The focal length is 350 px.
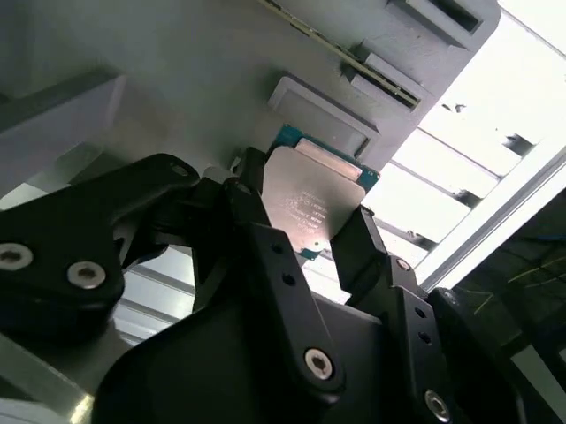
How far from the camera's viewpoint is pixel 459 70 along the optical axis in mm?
168

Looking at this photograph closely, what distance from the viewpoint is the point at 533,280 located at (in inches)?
51.28

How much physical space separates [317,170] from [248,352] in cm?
8.3

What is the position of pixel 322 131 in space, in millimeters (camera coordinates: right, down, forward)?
(20, -40, 175)

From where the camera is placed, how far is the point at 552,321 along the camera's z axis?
4.532 ft

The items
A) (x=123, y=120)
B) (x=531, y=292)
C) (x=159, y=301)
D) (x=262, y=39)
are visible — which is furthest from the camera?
(x=531, y=292)

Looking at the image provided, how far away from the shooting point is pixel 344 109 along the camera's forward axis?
0.572 feet

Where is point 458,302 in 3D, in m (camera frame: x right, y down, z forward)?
(0.055, 0.029, 0.109)

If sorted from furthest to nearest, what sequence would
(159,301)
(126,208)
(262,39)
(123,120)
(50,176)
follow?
(159,301), (50,176), (123,120), (262,39), (126,208)

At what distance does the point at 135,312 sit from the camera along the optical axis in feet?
0.909

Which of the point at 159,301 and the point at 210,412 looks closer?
the point at 210,412

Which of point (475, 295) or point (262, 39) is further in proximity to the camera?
point (475, 295)

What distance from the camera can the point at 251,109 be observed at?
0.598ft

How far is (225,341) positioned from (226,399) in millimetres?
12

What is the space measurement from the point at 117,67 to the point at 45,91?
0.047 m

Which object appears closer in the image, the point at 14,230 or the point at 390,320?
the point at 14,230

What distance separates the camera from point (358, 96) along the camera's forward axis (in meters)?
0.176

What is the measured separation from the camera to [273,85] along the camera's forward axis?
0.175 m

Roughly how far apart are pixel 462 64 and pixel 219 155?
0.131 meters

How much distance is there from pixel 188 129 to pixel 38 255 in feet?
0.456

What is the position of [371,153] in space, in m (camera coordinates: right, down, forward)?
(0.049, -0.031, 0.191)

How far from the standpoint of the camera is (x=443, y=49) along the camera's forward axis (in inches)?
6.42

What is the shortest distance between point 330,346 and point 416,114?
14.9 centimetres
